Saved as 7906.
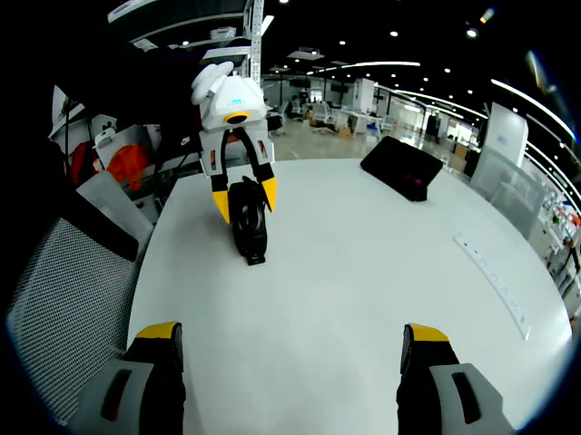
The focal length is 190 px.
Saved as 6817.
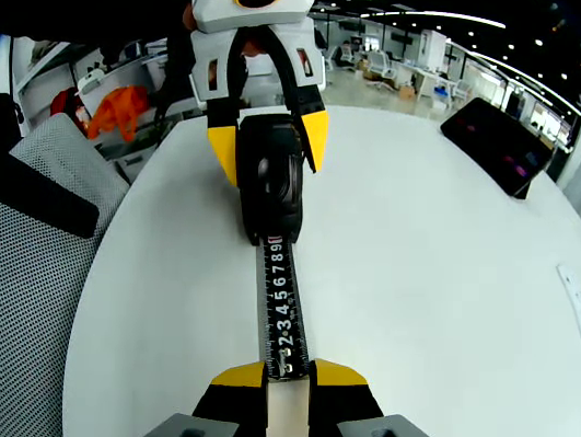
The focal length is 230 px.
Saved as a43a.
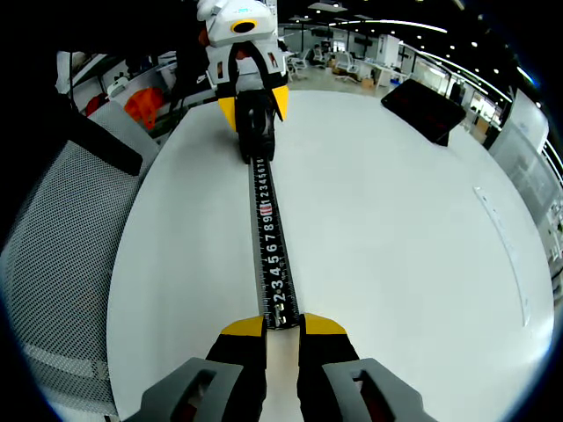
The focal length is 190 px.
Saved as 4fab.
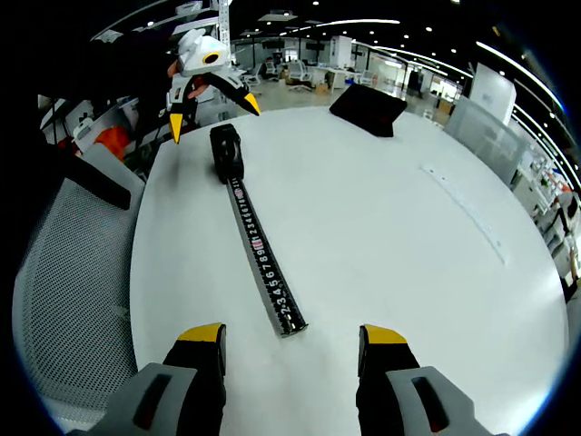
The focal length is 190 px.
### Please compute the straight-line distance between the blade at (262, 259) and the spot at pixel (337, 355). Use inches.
4.9 in

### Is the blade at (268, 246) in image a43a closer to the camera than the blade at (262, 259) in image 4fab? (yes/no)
yes

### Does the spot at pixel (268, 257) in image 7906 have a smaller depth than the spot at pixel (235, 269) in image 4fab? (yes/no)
no

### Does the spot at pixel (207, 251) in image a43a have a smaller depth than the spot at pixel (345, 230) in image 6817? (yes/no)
yes

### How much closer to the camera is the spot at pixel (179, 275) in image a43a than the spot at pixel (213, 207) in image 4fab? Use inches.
4.8 in

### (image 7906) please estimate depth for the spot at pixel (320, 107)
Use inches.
159.5 in

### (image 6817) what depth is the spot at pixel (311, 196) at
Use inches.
9.1 in

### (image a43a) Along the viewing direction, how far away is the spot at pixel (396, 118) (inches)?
13.3 in

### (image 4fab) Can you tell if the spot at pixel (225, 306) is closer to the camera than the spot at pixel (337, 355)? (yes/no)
no

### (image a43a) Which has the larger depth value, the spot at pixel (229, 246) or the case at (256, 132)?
the case at (256, 132)

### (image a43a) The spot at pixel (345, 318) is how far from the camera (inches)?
4.8 in

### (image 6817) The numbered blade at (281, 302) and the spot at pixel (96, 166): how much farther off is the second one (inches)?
3.5 in

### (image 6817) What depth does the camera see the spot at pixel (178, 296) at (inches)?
6.0 in

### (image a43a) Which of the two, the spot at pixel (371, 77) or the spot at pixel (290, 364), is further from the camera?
the spot at pixel (371, 77)

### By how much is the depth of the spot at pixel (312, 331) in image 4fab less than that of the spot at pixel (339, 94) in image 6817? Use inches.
111.3 in

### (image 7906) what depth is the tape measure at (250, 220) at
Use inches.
9.3 in

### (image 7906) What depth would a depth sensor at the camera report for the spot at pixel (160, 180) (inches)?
48.2 in

